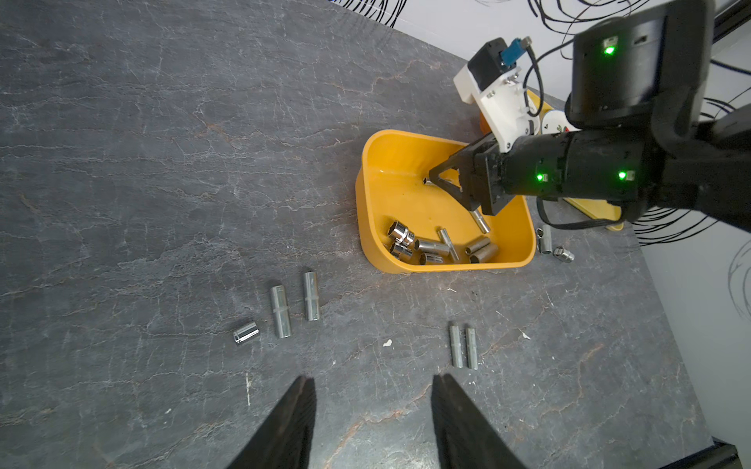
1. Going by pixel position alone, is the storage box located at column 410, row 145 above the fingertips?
yes
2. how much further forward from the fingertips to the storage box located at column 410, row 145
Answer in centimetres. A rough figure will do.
29
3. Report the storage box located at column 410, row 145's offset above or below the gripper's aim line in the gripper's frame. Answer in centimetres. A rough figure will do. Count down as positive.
-3
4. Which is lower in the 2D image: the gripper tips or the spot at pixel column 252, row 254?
the gripper tips
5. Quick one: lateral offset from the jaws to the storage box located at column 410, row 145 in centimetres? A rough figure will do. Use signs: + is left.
-5
